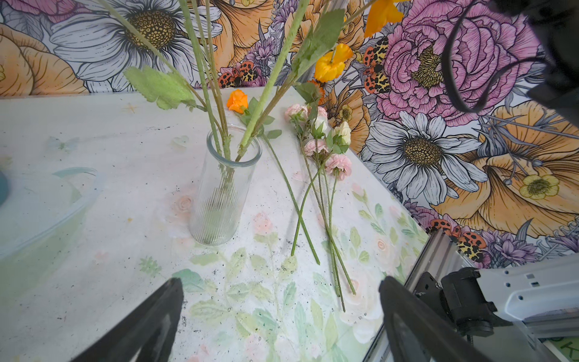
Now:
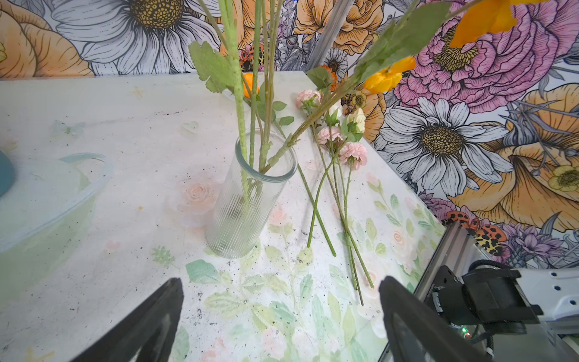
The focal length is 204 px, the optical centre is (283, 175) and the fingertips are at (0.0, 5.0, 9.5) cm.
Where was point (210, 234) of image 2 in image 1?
[196, 243]
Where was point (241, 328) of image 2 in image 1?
[224, 334]
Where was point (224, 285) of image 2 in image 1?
[209, 294]
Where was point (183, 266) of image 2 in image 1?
[170, 275]
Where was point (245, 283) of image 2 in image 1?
[229, 291]
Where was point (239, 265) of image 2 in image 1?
[224, 274]
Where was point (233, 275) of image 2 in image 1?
[218, 284]
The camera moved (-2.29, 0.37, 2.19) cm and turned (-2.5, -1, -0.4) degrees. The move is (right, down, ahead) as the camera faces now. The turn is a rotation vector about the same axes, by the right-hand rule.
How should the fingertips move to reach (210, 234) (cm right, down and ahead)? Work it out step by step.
In image 1: (196, 243)
Lens distortion: small
Corrected for the turn = (196, 243) rotated by (2.5, 1, 0.4) degrees = (201, 232)
Parallax in x = 201 - 210 = -9 px, too small to triangulate
Depth ~ 32.0 cm
Right of the camera ~ -11.5 cm
Down from the camera ~ 8.7 cm
From the fingertips = (right, down, depth) - fingertips = (-11.5, 8.7, 32.0) - (0.0, 5.0, 9.5) = (-11.5, 3.7, 22.5) cm
If I closed now, would that point be between the fingertips? no
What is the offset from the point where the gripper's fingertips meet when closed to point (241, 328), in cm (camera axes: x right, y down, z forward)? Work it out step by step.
In image 1: (224, 334)
Lens distortion: small
Corrected for the turn = (224, 334) rotated by (2.5, 1, 0.4) degrees = (229, 319)
Parallax in x = 229 - 241 = -12 px
Pixels from centre = 229 - 283 = -54 px
Depth = (focal length * move right - pixels from centre * move ahead) / parallax = (204 * (-2.29) - (-54) * 2.19) / (-12) = (-467.16 - (-118.26)) / (-12) = -348.9 / (-12) = 29.1 cm
Right of the camera ~ -6.0 cm
Down from the camera ~ 20.5 cm
From the fingertips = (right, down, depth) - fingertips = (-6.0, 20.5, 29.1) - (0.0, 5.0, 9.5) = (-6.0, 15.5, 19.6) cm
If I closed now, would that point be between the fingertips? no
